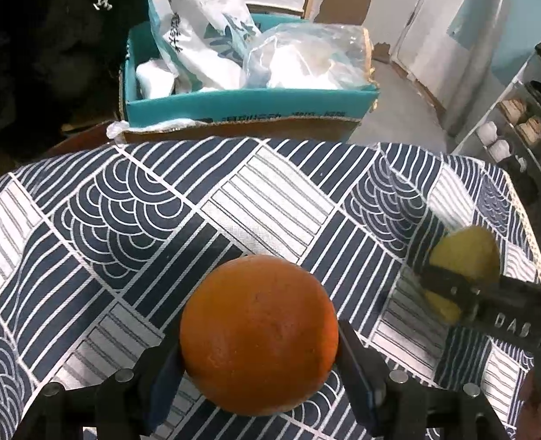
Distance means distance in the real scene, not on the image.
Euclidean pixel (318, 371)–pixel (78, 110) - 66.0cm
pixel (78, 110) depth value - 45.5cm
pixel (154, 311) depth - 13.7cm
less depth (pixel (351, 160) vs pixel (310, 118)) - pixel (351, 160)
